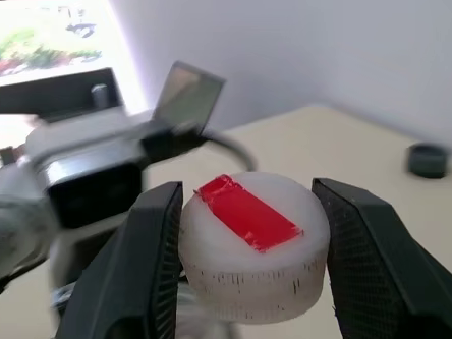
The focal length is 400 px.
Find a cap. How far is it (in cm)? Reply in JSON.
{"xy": [248, 236], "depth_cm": 8.4}
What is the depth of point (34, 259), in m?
0.274
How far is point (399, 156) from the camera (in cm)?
65.2
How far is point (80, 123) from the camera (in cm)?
17.6
